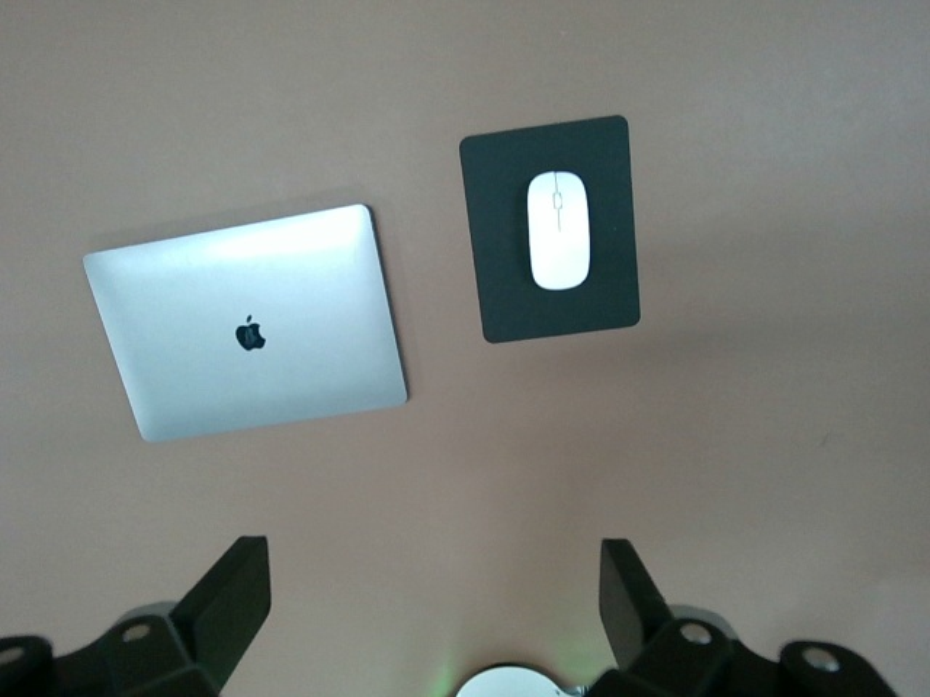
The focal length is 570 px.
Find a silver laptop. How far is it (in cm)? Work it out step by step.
Location: (247, 325)
Edge pixels: (113, 353), (386, 303)
Apparent span = √((386 − 113)² + (353 − 303)²) = 278 px
Physical span ≈ 30.4 cm
Depth = focal length × physical span ÷ apparent span = 570 × 30.4 ÷ 278 = 62.3 cm
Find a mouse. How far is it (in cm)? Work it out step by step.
Location: (557, 196)
Edge pixels: (558, 172), (558, 289)
Apparent span = 289 − 172 = 117 px
Physical span ≈ 11.3 cm
Depth = focal length × physical span ÷ apparent span = 570 × 11.3 ÷ 117 = 55.1 cm
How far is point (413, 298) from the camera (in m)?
0.587
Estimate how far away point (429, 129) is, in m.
0.546
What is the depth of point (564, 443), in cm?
62.3
